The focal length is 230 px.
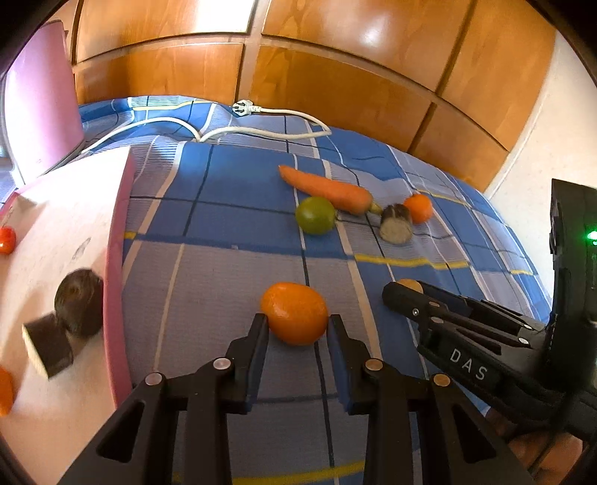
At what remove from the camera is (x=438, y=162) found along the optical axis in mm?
473

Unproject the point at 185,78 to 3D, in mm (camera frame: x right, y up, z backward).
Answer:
(-197, 323, -275)

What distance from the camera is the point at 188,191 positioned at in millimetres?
194

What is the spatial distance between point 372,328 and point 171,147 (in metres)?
0.27

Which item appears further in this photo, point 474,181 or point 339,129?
point 474,181

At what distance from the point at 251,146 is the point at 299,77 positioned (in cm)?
20.2

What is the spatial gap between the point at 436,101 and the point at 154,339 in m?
0.60

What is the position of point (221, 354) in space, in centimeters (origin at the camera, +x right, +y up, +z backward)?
(-4.2, -5.2, -11.6)

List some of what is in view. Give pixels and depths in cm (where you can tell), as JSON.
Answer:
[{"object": "orange fruit", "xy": [294, 313], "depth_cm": 11.5}, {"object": "dark block", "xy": [49, 344]}, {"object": "pink box", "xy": [63, 241]}]

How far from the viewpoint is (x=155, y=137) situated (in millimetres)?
208

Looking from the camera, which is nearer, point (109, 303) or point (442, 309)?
point (109, 303)

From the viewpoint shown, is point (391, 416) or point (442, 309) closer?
point (391, 416)

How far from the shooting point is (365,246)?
0.680 feet

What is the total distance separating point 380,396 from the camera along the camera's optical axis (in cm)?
6.1

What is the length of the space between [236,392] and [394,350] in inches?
4.65

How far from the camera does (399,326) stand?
0.514 ft

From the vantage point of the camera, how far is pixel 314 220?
185mm

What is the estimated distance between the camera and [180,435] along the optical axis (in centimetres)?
8.0
